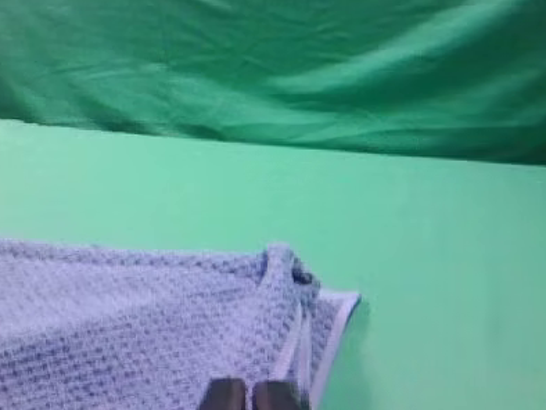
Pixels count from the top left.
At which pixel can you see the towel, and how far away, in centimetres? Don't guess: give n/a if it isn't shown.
[38, 346], 37.1 cm
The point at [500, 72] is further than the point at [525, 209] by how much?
roughly 9.3 cm
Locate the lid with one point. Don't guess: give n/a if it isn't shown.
n/a
